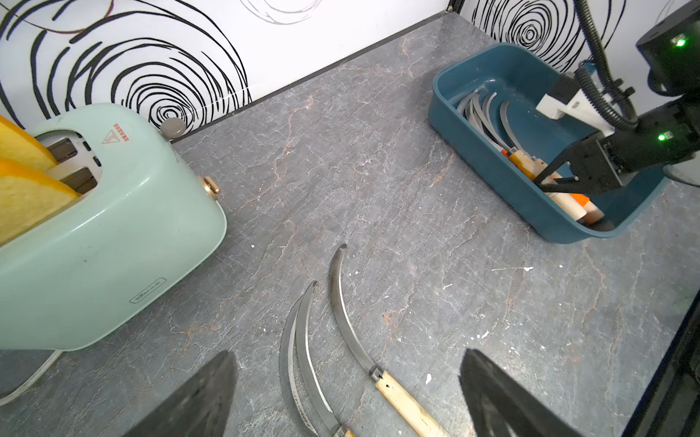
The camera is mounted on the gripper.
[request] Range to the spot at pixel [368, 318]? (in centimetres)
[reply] Approx. 33.2 cm.
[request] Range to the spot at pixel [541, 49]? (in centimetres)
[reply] Approx. 59.6 cm.
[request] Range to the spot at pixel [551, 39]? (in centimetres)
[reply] Approx. 57.4 cm.
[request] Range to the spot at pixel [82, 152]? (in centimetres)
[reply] Approx. 22.3 cm.
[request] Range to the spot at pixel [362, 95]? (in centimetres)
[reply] Approx. 50.4 cm.
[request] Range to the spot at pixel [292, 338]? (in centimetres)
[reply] Approx. 31.6 cm.
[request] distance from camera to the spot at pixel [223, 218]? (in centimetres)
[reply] Approx. 34.8 cm.
